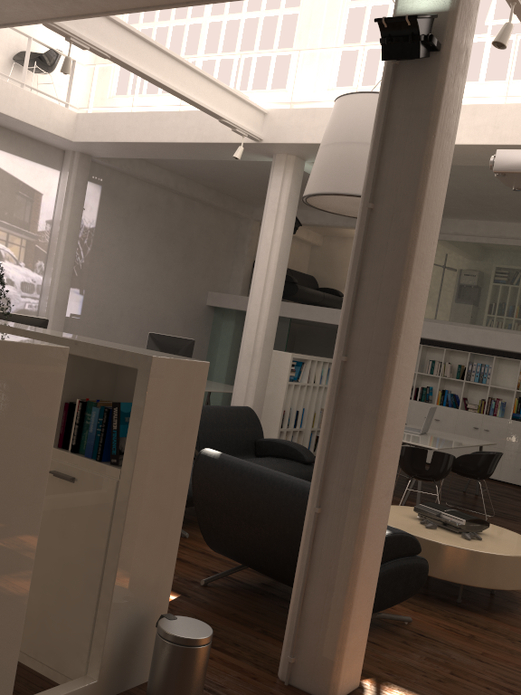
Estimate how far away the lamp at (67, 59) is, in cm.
890.9
